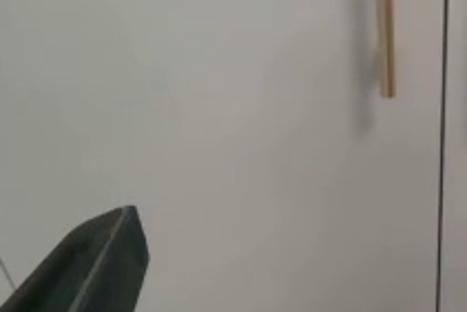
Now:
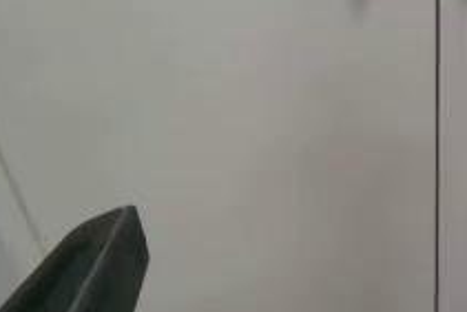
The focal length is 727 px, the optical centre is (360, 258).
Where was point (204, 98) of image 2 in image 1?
[202, 208]
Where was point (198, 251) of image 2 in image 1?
out of view
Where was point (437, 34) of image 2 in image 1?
[440, 155]
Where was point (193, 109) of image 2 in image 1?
[191, 218]
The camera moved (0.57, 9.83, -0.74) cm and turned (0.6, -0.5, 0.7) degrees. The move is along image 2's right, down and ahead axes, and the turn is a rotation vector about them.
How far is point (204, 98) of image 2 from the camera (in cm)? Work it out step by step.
Match in image 1: (202, 208)
Lens distortion: small
Without the rotation = (202, 208) rotated by (-0.6, 0.5, -0.7) degrees = (208, 218)
Shift in y = 218 - 98 = 120 px
Pixels from centre = 218 - 258 = -40 px
Depth = (focal length * move down - pixels from centre * move ahead) / shift = (727 * 9.83 - (-40) * (-0.74)) / 120 = (7146.41 - 29.6) / 120 = 7116.81 / 120 = 59.3 cm
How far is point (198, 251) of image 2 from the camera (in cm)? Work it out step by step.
Match in image 1: out of view, so can't triangulate
Estimated depth ≈ 70.5 cm
